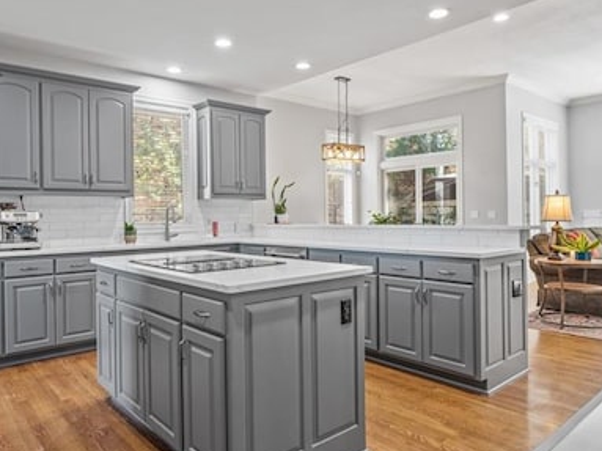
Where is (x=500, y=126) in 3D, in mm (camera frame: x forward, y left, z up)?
(6740, -2763, 1381)

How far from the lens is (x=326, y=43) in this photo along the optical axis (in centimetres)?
448

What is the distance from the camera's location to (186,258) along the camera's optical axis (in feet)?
10.2

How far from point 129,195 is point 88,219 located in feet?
1.59

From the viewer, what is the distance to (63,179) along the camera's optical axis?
4.43 m

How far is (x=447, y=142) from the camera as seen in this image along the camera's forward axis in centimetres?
756

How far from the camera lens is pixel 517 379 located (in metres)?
3.53

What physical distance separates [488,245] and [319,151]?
448 centimetres

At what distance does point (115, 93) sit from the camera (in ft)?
15.6

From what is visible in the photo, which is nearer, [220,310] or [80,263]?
[220,310]

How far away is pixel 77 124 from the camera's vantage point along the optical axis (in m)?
4.50

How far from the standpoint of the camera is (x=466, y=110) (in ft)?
23.4

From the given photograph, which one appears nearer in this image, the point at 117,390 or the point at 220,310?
the point at 220,310

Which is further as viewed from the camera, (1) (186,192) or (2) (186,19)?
(1) (186,192)

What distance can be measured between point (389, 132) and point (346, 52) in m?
3.61

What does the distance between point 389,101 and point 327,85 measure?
1461 millimetres

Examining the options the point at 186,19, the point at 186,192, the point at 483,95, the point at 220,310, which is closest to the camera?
the point at 220,310

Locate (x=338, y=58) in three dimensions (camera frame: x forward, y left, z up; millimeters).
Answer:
(4960, -384, 1726)

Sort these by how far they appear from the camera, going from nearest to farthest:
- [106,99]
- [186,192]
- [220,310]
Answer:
[220,310] < [106,99] < [186,192]

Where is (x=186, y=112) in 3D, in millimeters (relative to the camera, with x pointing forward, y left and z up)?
(5688, 1374, 1354)

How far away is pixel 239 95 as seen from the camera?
6.31m

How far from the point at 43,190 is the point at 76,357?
1519 millimetres

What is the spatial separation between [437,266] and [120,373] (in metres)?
2.16
